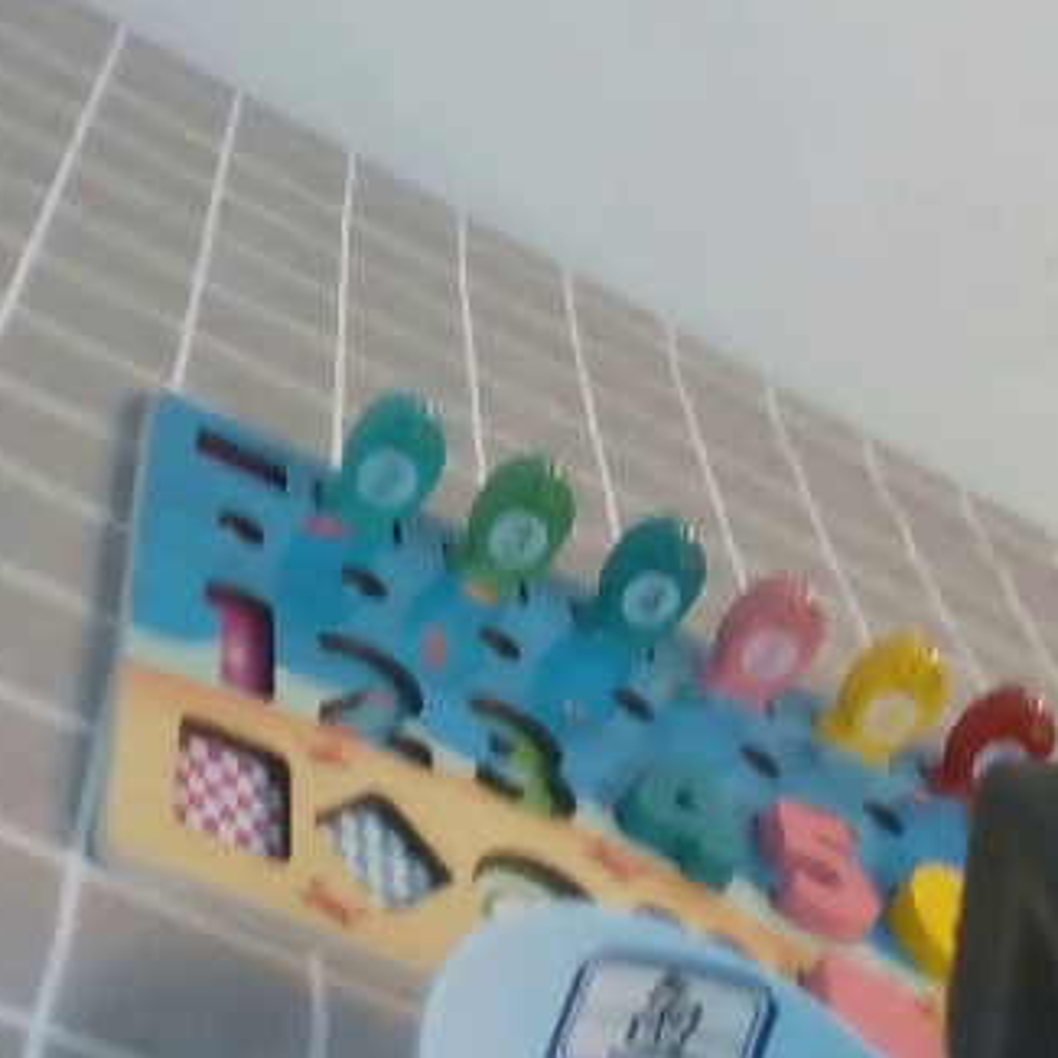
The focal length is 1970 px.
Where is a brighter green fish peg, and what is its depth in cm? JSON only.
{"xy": [519, 522], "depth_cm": 49.4}
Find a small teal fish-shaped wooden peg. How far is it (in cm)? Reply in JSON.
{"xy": [389, 467], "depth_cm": 48.7}
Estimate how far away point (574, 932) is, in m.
0.326
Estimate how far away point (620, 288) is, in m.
0.795
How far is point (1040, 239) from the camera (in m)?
0.787
